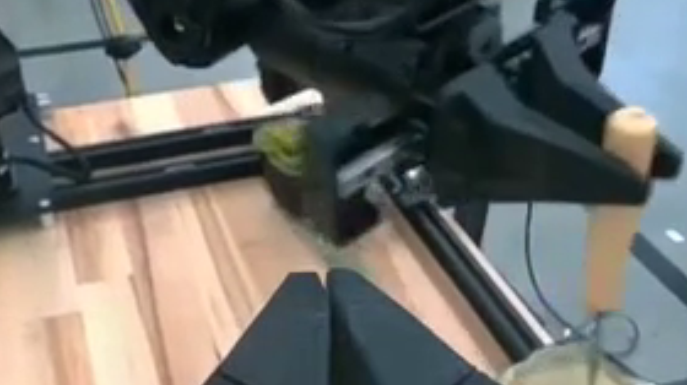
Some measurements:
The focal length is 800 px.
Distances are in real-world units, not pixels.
Q: Measure how far the point at 187,290 and the point at 114,268 are from each other.
A: The straight-line distance between the point at 187,290 and the point at 114,268 is 69 millimetres.
Q: Which is farther out, the point at 114,268 or the point at 415,155?
A: Of the two, the point at 114,268 and the point at 415,155, the farther is the point at 114,268.
Q: Distance of the point at 415,155 relative to the point at 62,126?
A: The segment joining the point at 62,126 and the point at 415,155 has a length of 582 millimetres.
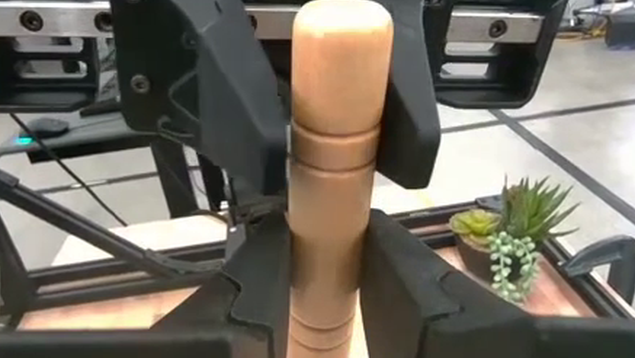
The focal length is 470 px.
Q: Measure how far the point at 19,294 and the point at 282,258 are from each other.
A: The straight-line distance between the point at 19,294 and the point at 282,258 is 710 millimetres.
Q: Which is farther out, the point at 587,149 or the point at 455,287?
A: Of the two, the point at 587,149 and the point at 455,287, the farther is the point at 587,149.
Q: Distance of the point at 490,277 relative to the point at 455,287?
A: The segment joining the point at 455,287 and the point at 490,277 has a length of 570 millimetres.
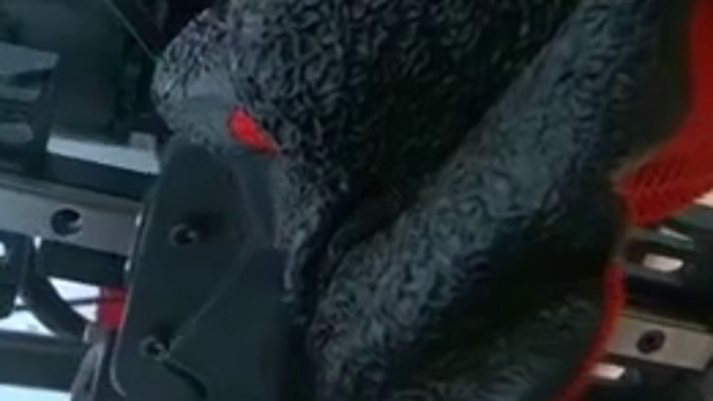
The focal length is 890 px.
Q: Measure how far the point at 643,102 and the point at 222,358 are from each other.
A: The straight-line distance between the point at 643,102 and the point at 222,358 is 42 millimetres.
Q: Which is farther out, the point at 635,380 or the point at 561,99?
A: Of the two, the point at 635,380 and the point at 561,99, the farther is the point at 635,380.
Q: Distance of the point at 635,380 relative to the point at 561,99?
A: The segment joining the point at 561,99 and the point at 635,380 has a length of 144 millimetres.
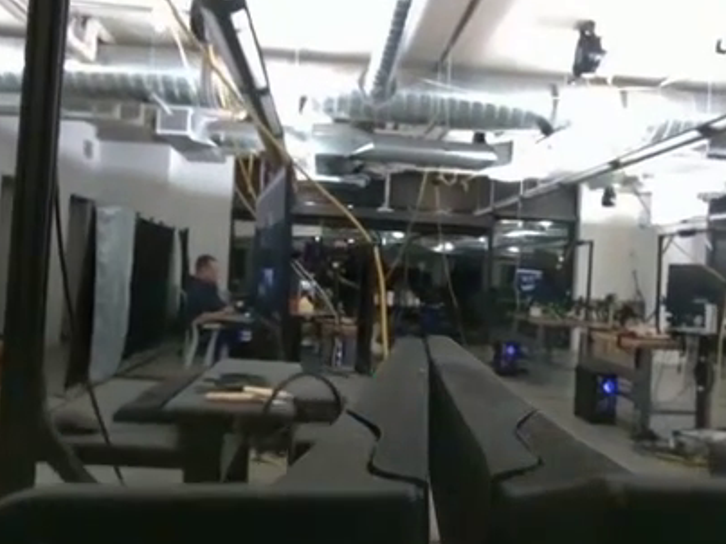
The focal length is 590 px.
Q: Measure how far the point at 107,15 and the point at 723,72 are from each other.
A: The straight-line distance between the point at 107,15 and the point at 723,72 is 4853 millimetres.
Q: Distance of the point at 168,254 relative to the point at 123,67?
A: The segment joining the point at 123,67 and the point at 168,254 has a length of 2026 millimetres.
